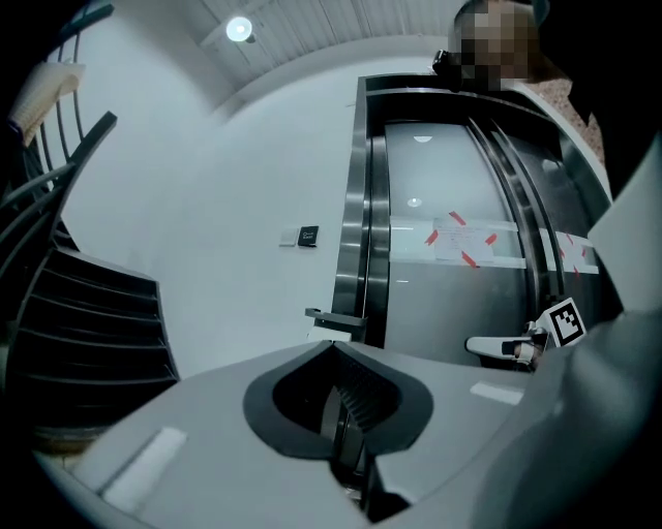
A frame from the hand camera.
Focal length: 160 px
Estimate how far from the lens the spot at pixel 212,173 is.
Its depth is about 126.5 cm.
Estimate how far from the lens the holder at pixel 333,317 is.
Its depth is about 39.1 cm.
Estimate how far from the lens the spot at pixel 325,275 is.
Its depth is about 58.1 cm.
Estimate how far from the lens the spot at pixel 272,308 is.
Its depth is about 61.1 cm.
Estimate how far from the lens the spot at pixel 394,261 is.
Its depth is about 68.9 cm.
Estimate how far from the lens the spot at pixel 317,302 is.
Its depth is about 56.2 cm.
